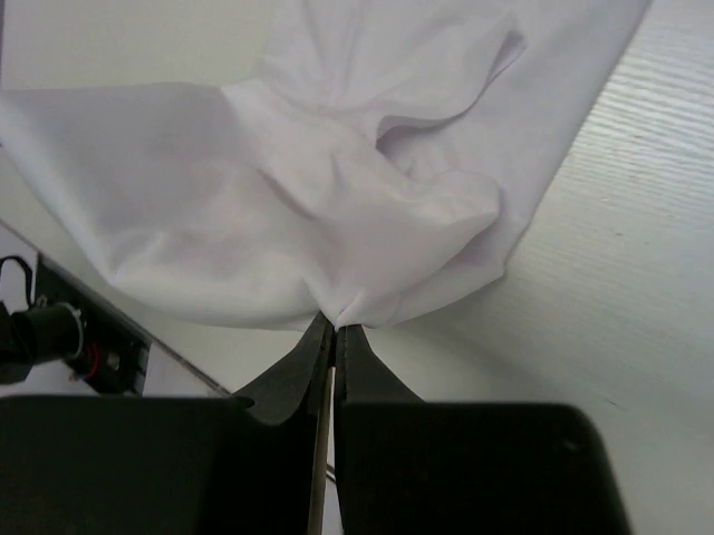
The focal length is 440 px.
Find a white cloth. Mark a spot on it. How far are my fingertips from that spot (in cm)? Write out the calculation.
Where the fingertips would meet: at (338, 322), depth ≈ 14.9 cm
White cloth: at (363, 183), depth ≈ 27.2 cm
Ahead = object depth − fingertip depth = 27.2 − 14.9 = 12.3 cm
Right of the fingertips ≈ 1.0 cm
Down from the fingertips ≈ -7.3 cm
Straight-line distance = √(ahead² + right² + down²) = √(12.3² + 1.0² + (-7.3)²) = 14.3 cm
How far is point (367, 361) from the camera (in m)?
0.098
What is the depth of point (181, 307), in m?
0.166
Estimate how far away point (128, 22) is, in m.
0.417
